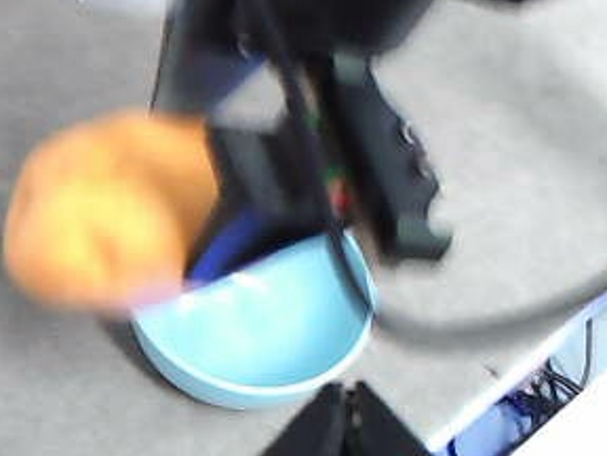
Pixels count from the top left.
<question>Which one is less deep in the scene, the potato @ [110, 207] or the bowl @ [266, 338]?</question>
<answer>potato</answer>
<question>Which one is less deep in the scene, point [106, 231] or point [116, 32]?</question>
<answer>point [106, 231]</answer>
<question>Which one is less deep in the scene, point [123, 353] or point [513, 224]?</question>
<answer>point [123, 353]</answer>
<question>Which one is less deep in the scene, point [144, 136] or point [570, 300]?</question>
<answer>point [144, 136]</answer>
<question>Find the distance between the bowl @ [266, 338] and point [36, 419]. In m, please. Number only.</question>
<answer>0.119</answer>
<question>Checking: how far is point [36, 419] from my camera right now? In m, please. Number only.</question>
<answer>0.442</answer>
